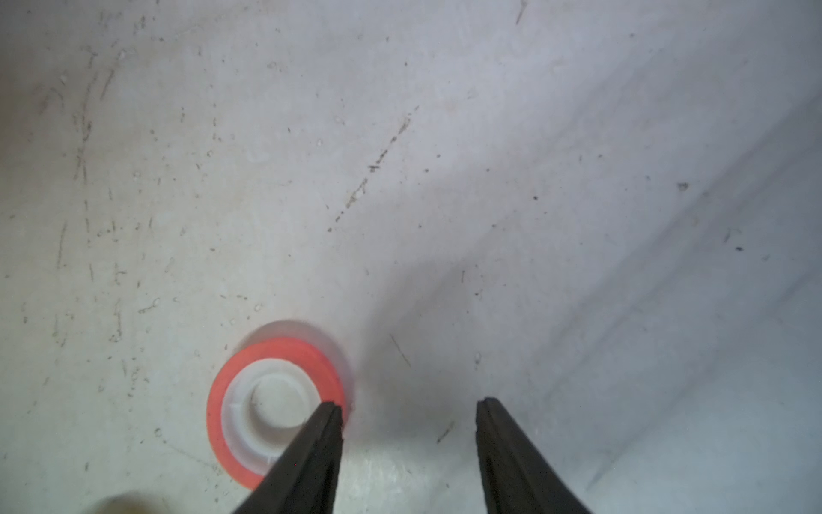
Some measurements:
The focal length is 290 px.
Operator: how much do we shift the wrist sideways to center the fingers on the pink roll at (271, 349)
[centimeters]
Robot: 5 centimeters to the left.
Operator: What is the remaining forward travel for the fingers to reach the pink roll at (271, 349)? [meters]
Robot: 0.02 meters ahead.
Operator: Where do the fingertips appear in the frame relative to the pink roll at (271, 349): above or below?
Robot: In the frame, the fingertips are below the pink roll at (271, 349).
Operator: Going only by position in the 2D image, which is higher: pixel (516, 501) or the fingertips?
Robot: The fingertips are higher in the 2D image.
